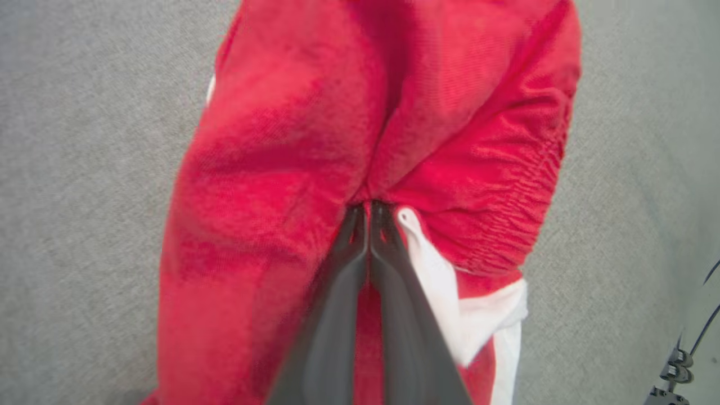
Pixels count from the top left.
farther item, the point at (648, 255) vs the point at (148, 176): point at (648, 255)
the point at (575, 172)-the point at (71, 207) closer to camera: point at (71, 207)
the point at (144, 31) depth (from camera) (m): 0.125
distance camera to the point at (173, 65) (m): 0.124
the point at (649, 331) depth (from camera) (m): 0.147
